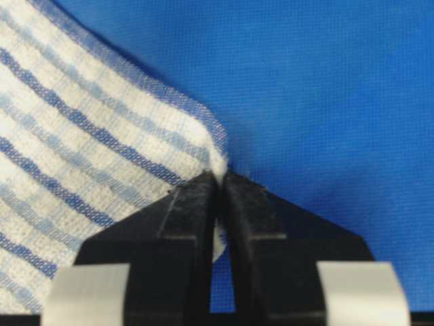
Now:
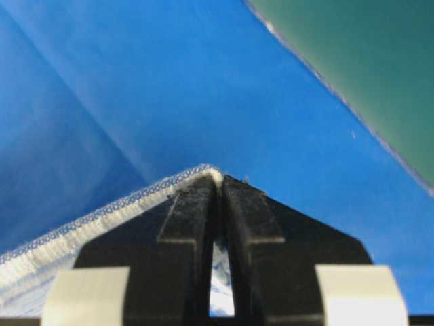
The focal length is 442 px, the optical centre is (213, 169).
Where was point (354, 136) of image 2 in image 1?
out of view
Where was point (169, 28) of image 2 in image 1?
out of view
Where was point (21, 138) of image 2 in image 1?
out of view
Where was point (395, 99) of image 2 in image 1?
out of view
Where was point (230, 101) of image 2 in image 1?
out of view
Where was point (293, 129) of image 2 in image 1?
out of view
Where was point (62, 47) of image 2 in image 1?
out of view
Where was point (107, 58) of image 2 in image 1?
out of view
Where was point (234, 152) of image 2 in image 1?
out of view
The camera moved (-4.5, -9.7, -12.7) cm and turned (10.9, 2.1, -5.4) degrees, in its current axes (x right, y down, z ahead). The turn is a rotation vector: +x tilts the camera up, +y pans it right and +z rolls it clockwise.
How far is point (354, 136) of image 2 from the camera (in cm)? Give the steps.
In image 1: out of view, so can't triangulate
Depth by eye ≈ 32.7 cm
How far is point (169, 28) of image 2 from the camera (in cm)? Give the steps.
In image 1: out of view, so can't triangulate
Depth by eye ≈ 35.9 cm
